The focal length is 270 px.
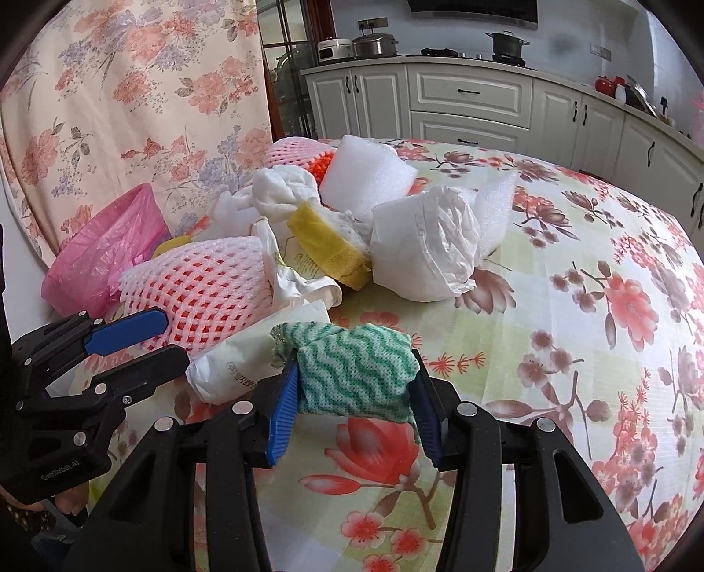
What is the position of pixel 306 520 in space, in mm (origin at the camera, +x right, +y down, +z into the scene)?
(-25, 120, 102)

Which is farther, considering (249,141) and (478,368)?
(249,141)

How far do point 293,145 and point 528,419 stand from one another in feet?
1.111

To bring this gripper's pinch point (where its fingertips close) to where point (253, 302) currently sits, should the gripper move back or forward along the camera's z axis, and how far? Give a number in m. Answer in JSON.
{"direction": "forward", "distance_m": 0.033}

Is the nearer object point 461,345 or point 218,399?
point 218,399

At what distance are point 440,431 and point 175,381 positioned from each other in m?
0.194

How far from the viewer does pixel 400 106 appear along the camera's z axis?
138.5 centimetres

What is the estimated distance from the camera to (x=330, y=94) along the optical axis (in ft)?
4.976

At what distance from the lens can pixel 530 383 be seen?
13.2 cm

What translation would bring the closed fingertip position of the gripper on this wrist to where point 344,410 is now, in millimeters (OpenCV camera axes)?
(-5, 10, -31)

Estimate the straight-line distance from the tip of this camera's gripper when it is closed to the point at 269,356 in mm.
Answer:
46

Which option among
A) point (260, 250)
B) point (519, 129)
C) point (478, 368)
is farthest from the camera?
point (519, 129)

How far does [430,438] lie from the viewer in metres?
0.074

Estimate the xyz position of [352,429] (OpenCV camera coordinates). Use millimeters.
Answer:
(-1, 76, 136)

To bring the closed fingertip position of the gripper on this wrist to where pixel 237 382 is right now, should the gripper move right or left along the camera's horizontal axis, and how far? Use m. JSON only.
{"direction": "left", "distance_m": 0.065}

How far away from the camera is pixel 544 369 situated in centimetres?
13.5

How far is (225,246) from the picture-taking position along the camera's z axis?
0.558ft

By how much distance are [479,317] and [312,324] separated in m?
0.116

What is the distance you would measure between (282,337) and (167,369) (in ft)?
0.202

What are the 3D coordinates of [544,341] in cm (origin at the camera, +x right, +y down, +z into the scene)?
(12.8, 3.4, 14.7)

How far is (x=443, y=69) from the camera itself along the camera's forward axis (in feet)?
3.532

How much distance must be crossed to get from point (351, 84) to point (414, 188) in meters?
1.655

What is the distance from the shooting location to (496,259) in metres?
0.201

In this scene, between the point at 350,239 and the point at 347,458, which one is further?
the point at 350,239

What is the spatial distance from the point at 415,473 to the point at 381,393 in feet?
0.210

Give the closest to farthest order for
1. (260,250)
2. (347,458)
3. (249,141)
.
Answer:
(347,458) < (260,250) < (249,141)

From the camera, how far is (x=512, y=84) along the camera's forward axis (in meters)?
0.939
